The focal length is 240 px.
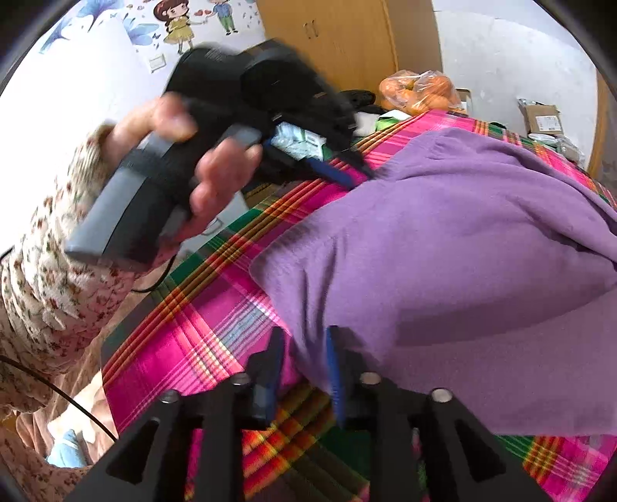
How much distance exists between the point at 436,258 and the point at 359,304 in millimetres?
57

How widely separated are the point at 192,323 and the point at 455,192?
23.3cm

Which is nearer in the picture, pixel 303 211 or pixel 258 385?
pixel 258 385

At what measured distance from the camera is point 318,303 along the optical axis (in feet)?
0.450

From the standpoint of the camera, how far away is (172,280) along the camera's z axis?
201 mm

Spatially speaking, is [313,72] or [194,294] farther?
[194,294]

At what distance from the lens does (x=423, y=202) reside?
6.39 inches

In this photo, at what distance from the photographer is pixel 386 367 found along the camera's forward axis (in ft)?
0.349

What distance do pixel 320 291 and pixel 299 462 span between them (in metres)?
0.099

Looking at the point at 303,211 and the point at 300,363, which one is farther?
the point at 303,211

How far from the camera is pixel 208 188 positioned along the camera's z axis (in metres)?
0.100

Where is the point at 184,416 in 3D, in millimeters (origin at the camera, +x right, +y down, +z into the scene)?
(-40, 48, 60)

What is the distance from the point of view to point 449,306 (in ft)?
0.367

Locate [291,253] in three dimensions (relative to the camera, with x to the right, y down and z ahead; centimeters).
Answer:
(-1.0, -1.2, 16.7)

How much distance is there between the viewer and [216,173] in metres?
0.101

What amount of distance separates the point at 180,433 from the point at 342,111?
0.643ft

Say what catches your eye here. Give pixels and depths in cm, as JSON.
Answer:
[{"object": "purple garment", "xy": [444, 247], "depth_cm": 13.5}]

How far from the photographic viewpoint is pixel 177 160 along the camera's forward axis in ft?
0.298
